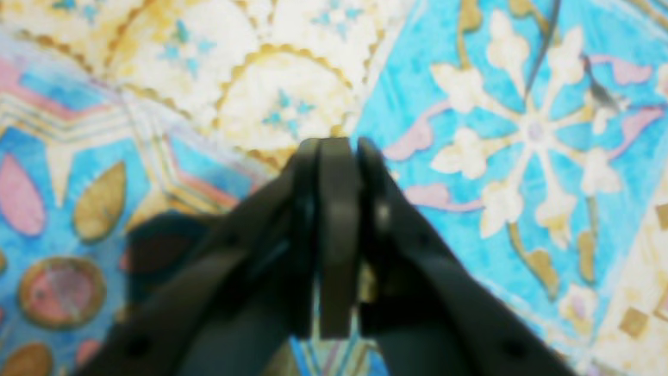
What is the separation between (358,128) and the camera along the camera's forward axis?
0.126 meters

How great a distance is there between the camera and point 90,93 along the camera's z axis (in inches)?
4.41

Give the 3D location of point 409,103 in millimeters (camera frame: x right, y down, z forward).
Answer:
(21, -23, 128)

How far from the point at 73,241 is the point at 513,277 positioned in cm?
12.1

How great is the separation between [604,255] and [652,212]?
0.022 metres

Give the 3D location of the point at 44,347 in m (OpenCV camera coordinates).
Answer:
(-0.072, 0.040, 0.116)

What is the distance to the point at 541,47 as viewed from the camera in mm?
136

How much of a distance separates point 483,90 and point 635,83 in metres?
0.052

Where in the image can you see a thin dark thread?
[554,12]

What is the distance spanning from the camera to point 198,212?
0.119 meters

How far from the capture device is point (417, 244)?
85 mm

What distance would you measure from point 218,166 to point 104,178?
2.7 cm

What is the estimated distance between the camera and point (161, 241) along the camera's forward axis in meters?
0.119

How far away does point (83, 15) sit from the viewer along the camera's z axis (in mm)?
111

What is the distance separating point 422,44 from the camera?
0.128 metres
